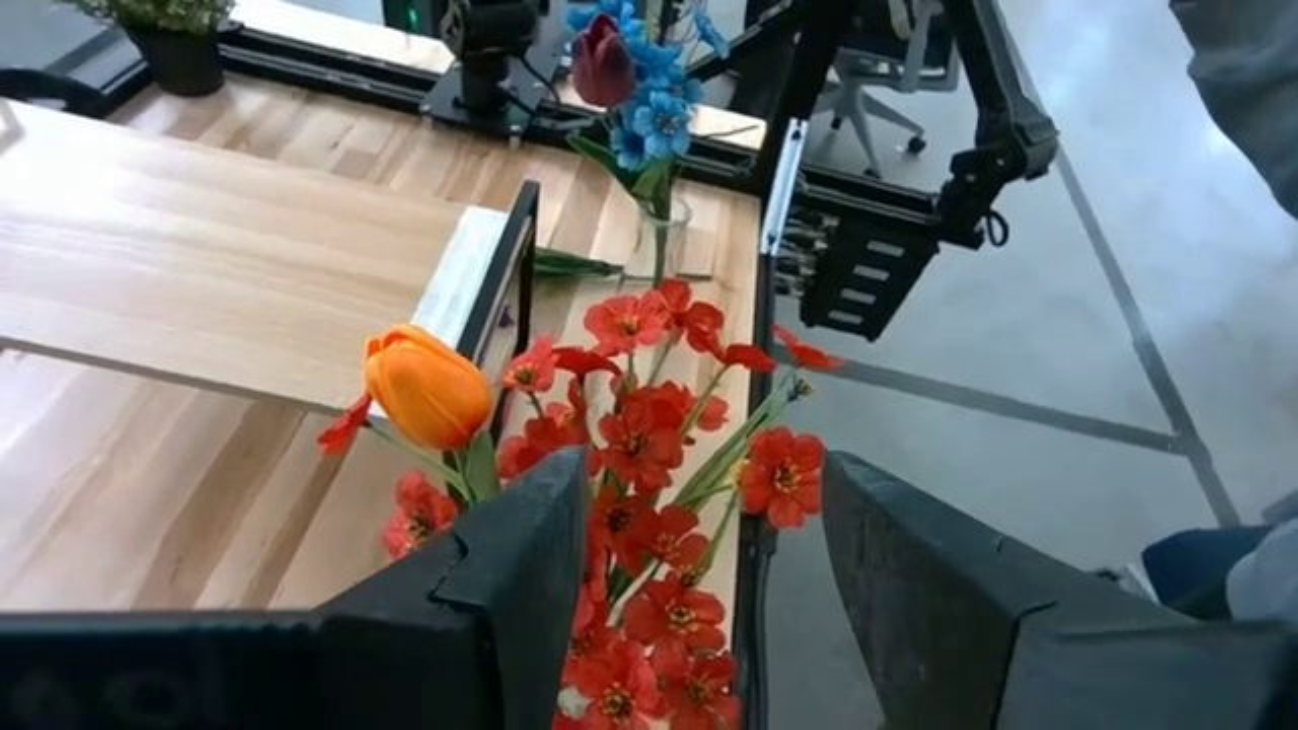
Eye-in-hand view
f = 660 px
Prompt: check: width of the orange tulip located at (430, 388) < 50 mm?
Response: Yep

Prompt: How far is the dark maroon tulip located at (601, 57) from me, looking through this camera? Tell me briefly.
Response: Somewhere near 365 mm.

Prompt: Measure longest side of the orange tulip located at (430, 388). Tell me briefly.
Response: I'd guess 44 mm.

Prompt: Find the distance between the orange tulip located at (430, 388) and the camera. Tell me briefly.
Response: Depth: 205 mm.

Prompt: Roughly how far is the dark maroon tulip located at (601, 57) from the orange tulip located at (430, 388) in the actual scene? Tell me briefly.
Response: They're about 244 mm apart.

